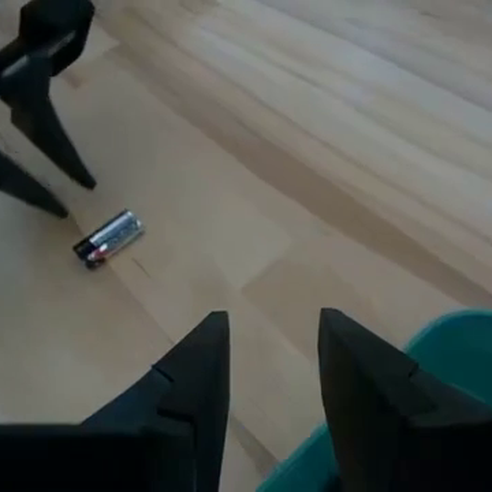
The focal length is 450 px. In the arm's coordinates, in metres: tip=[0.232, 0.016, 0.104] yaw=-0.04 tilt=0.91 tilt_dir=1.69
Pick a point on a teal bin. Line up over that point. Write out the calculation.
Teal bin: pixel (483, 349)
Going straight down, the gripper lands at: (297, 414)
Gap right in the image ~ 0.076 m
Gap up in the image ~ 0.016 m
Image right, in the arm's axes = (cos(yaw), sin(yaw)) = (cos(-0.04), sin(-0.04)) = (0.999, -0.040)
Image up, in the arm's axes = (-sin(yaw), cos(yaw)) = (0.040, 0.999)
Move = gap right * image right + gap up * image up = 0.076 * (0.999, -0.040) + 0.016 * (0.040, 0.999) = (0.077, 0.013) m
Target = tip + move = (0.232, 0.016) + (0.077, 0.013) = (0.309, 0.029) m
Distance to move = sqrt(0.077**2 + 0.013**2) = 0.078 m
Lined up before the move (within 0.02 m)? 0.078 >= 0.02, so no
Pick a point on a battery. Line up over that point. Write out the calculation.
Battery: pixel (120, 231)
Going straight down, the gripper lands at: (297, 414)
Gap right in the image ~ -0.103 m
Gap up in the image ~ 0.112 m
Image right, in the arm's axes = (cos(yaw), sin(yaw)) = (cos(-0.04), sin(-0.04)) = (0.999, -0.040)
Image up, in the arm's axes = (-sin(yaw), cos(yaw)) = (0.040, 0.999)
Move = gap right * image right + gap up * image up = -0.103 * (0.999, -0.040) + 0.112 * (0.040, 0.999) = (-0.098, 0.116) m
Target = tip + move = (0.232, 0.016) + (-0.098, 0.116) = (0.134, 0.132) m
Distance to move = sqrt((-0.098)**2 + 0.116**2) = 0.152 m
Lined up before the move (within 0.02 m)? 0.152 >= 0.02, so no
